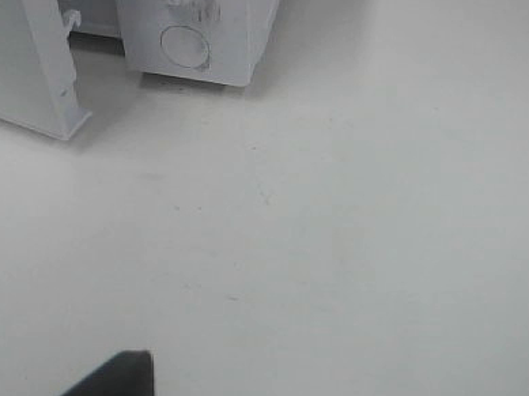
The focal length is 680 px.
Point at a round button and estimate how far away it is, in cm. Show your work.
Position in the image: (185, 48)
Edge pixels: (162, 46), (208, 46)
Apparent span = 208 - 162 = 46 px
Real span: about 3.4 cm
Depth = focal length * real span / apparent span = 680 * 3.4 / 46 = 50.3 cm
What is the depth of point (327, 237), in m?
0.450
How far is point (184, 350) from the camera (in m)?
0.386
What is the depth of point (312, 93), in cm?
54.3
